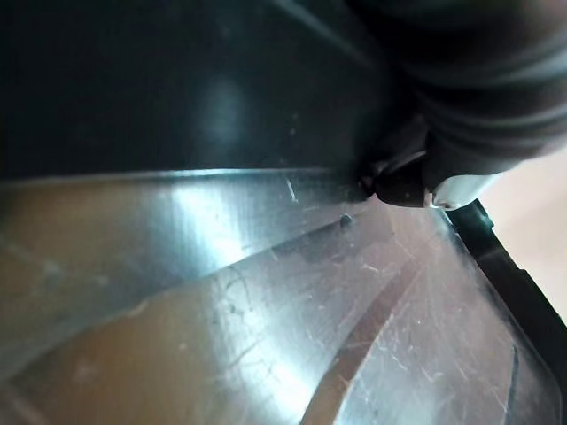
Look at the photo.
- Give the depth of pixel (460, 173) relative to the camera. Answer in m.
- 0.075 meters
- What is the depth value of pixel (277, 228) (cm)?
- 8.0 centimeters
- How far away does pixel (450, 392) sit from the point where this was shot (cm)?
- 9.9 centimeters
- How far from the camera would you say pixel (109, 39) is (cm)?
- 4.0 centimeters
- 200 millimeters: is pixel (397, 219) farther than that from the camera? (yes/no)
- no
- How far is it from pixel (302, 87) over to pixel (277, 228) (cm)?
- 3.9 centimeters
